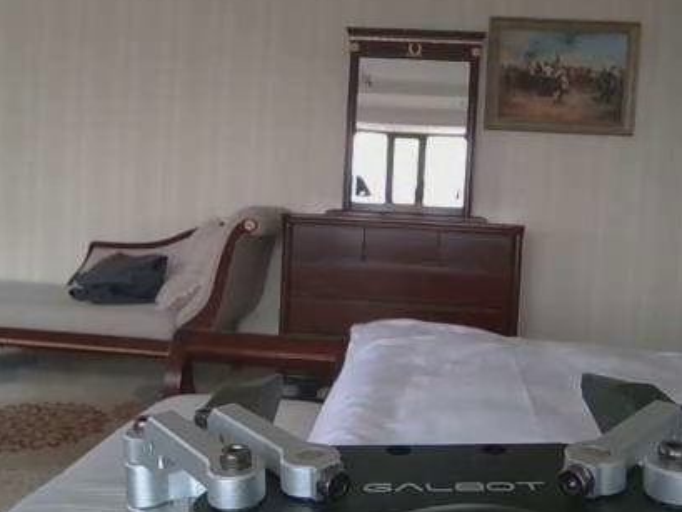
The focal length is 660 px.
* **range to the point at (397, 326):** 1.66 metres
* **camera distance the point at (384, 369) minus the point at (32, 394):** -1.81 metres
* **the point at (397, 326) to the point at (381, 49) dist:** 2.28 metres
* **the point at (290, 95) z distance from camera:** 3.68 metres
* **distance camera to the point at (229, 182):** 3.76 metres
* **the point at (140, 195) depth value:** 3.84 metres
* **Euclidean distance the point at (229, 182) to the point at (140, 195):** 0.52 metres
